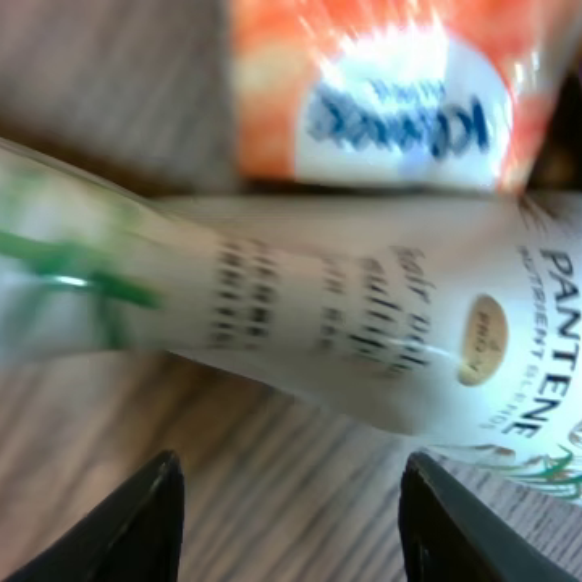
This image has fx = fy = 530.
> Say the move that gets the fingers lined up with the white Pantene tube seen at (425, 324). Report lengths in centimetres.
2.3 cm right, 3.0 cm up
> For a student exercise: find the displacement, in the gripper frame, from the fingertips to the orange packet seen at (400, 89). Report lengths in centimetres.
1.9 cm right, 6.5 cm up, 2.4 cm forward
